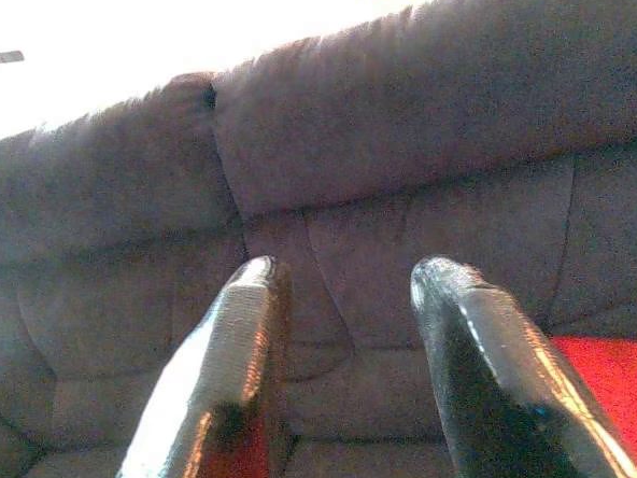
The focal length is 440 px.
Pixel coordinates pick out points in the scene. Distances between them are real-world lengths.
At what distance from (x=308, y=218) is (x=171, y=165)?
187 mm

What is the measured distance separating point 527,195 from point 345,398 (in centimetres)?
32.3

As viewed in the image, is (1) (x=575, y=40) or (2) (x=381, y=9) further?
(2) (x=381, y=9)

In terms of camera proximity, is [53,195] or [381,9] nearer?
[381,9]

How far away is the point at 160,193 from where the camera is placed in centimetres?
57.0

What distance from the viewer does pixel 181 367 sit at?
2.42 inches

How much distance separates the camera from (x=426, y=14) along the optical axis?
43.6 cm

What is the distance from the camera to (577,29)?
0.394 meters

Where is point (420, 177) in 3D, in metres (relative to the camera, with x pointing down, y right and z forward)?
(-0.067, 0.110, 0.475)

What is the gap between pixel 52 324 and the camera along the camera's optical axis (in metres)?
0.671

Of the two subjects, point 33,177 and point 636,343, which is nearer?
point 636,343

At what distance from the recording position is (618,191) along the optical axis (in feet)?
1.407

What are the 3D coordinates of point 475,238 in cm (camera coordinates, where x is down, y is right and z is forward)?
(0.0, 16.9, 47.0)

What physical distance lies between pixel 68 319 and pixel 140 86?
36.1 cm

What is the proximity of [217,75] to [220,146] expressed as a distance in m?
0.096

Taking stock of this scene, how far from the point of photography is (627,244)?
429 mm

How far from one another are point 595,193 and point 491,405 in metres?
0.456

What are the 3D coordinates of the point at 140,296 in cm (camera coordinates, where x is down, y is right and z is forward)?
(8.2, -25.2, 62.0)

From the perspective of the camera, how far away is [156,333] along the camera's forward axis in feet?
2.041

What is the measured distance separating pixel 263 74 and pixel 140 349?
0.419 metres

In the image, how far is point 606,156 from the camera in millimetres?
430

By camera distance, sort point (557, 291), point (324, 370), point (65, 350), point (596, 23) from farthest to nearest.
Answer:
1. point (65, 350)
2. point (324, 370)
3. point (557, 291)
4. point (596, 23)

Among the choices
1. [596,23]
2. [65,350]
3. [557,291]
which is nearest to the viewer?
[596,23]
